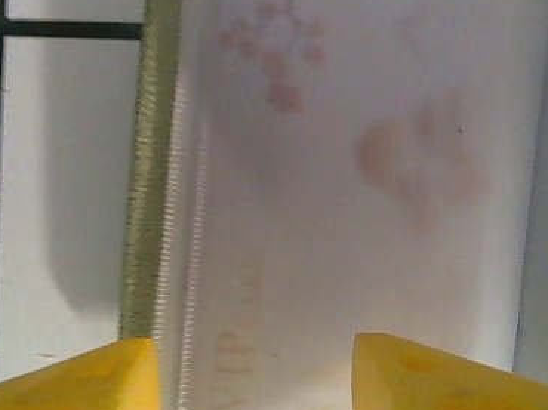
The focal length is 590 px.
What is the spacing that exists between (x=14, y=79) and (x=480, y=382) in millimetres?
107

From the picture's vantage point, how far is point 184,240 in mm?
112

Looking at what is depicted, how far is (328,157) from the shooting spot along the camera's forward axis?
0.111 m

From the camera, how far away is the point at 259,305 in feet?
0.369

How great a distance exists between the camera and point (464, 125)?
4.42 inches

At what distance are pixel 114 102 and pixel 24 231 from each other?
0.035m

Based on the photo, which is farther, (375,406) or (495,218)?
(495,218)

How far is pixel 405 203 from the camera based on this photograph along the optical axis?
0.113 m

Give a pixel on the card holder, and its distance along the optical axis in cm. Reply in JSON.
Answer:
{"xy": [141, 162], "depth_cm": 11.9}

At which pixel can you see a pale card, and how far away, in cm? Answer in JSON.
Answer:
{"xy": [362, 162], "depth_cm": 11.1}

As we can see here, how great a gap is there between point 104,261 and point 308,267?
0.148ft

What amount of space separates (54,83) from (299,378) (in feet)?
0.259

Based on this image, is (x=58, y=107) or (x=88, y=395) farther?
(x=58, y=107)

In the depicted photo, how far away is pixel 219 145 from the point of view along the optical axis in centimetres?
11.1

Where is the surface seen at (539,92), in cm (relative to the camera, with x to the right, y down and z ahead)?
(5.1, -2.2, 11.4)

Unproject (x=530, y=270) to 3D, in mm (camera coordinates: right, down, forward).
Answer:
(51, 13, 120)

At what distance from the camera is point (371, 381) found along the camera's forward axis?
0.274 ft

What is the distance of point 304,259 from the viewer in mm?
112
